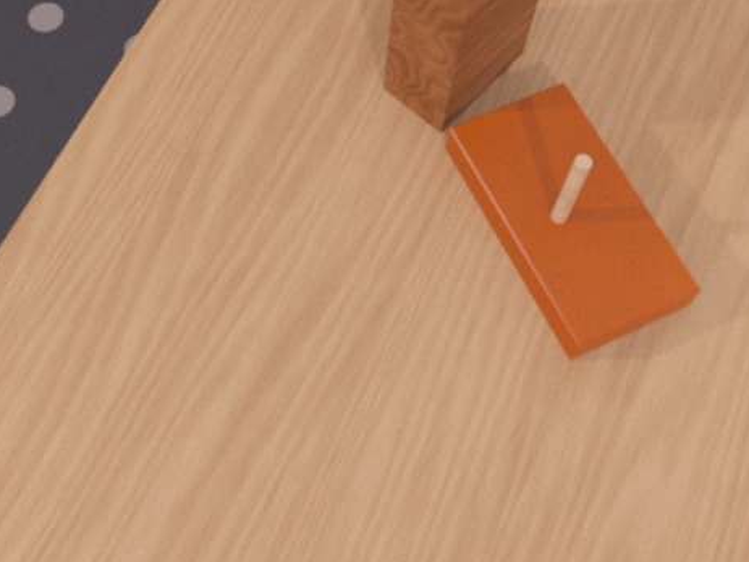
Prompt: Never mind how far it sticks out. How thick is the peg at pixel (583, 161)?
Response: 0.4 cm

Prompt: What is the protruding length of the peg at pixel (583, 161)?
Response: 3.1 cm

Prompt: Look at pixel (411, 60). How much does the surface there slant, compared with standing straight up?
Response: 0 deg

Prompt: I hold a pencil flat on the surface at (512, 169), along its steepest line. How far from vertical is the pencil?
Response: 90 deg

